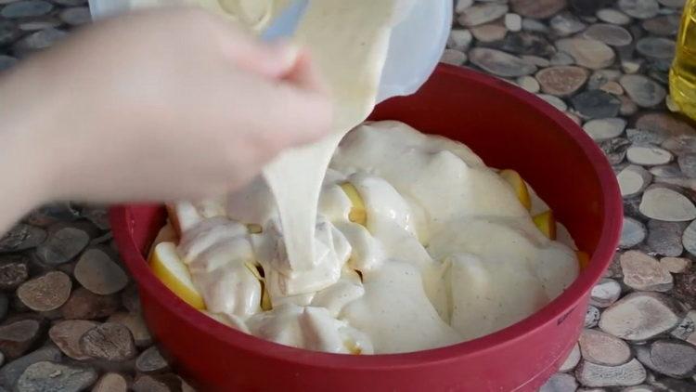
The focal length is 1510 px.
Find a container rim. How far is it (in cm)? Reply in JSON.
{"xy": [432, 354], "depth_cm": 72.7}
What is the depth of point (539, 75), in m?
1.041
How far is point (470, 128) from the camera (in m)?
0.945
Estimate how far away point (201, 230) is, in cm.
84.4
